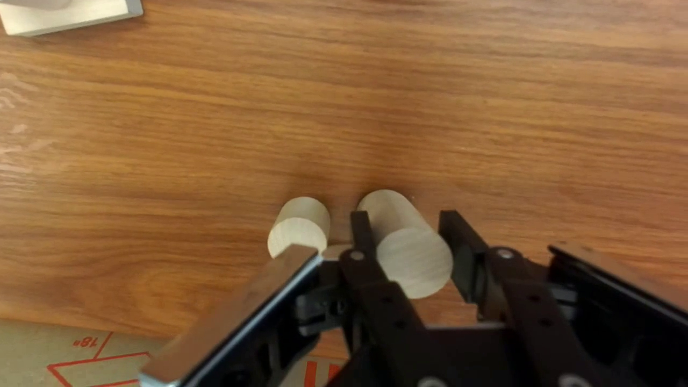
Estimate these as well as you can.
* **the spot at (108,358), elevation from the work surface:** 1.6 centimeters.
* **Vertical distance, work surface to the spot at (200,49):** 0.0 centimeters.
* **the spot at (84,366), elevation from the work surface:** 2.1 centimeters.
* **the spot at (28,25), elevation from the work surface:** 1.6 centimeters.
